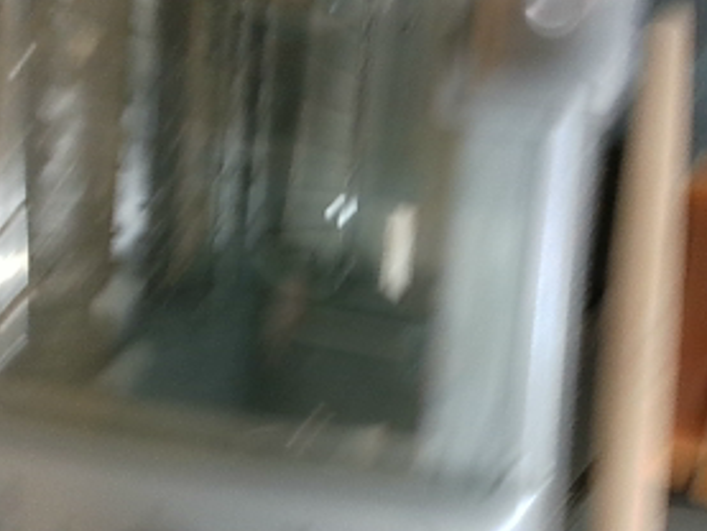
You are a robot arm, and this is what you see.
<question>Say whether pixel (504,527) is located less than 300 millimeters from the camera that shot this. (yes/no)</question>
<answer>yes</answer>
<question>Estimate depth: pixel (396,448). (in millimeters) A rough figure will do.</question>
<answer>Somewhere near 161 millimeters.</answer>
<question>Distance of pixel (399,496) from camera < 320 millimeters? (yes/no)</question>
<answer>yes</answer>
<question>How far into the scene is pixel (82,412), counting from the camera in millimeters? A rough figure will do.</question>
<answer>Looks like 173 millimeters.</answer>
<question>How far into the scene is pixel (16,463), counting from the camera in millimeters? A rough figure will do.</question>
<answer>About 166 millimeters.</answer>
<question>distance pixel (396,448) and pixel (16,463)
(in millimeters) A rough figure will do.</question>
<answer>About 80 millimeters.</answer>
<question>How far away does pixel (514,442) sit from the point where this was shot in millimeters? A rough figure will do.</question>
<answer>Depth: 157 millimeters.</answer>
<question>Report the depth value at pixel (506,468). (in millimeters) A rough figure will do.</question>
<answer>I'd estimate 157 millimeters.</answer>
